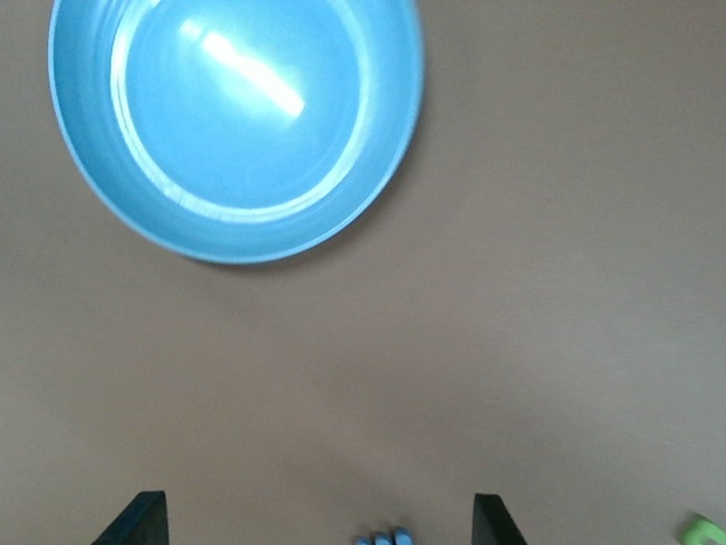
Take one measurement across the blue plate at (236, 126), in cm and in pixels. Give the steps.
True size ≈ 19.0 cm
Edge pixels: (63, 131), (411, 131)
Apparent size = 411 - 63 = 348 px
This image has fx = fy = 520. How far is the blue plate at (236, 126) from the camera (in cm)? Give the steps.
Distance from the camera = focal length * true size / apparent size = 520 * 19.0 / 348 = 28.4 cm
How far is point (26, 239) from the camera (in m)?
0.316
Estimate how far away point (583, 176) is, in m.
0.301
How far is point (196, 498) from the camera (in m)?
0.346
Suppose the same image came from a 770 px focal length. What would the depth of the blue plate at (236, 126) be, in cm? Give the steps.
Distance from the camera = focal length * true size / apparent size = 770 * 19.0 / 348 = 42.0 cm
